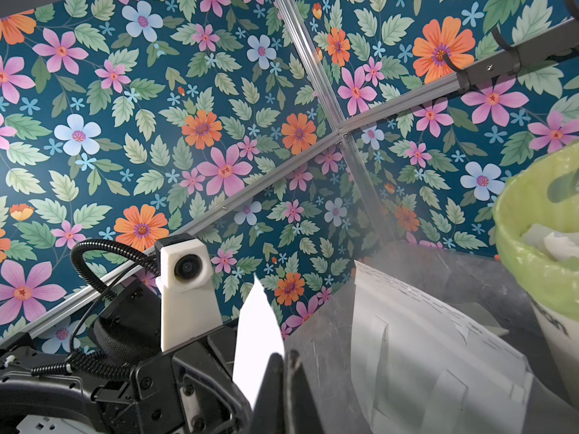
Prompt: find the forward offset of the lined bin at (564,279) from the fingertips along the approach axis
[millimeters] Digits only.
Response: 80

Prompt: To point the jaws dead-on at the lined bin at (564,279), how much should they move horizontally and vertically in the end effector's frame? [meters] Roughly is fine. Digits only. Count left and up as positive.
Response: (-0.19, -0.03)

